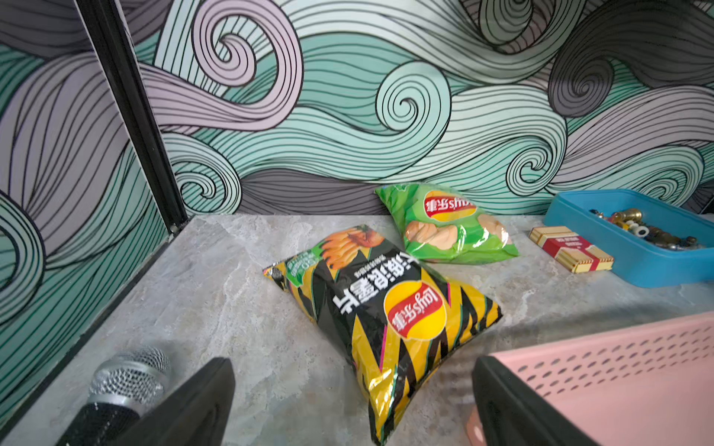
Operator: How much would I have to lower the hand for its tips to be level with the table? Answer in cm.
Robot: The drop is 15.4cm.
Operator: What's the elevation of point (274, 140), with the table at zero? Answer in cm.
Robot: It's 12.0cm up.
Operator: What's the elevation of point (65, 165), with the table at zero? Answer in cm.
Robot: Its height is 13.0cm.
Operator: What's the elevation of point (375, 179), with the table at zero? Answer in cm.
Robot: Its height is 5.1cm.
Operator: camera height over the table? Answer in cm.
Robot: It's 24.7cm up.
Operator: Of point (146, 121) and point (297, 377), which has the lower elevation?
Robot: It's point (297, 377).
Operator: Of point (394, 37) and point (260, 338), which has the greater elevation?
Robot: Point (394, 37) is higher.
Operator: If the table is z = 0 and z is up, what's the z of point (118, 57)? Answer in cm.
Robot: Its height is 23.3cm.
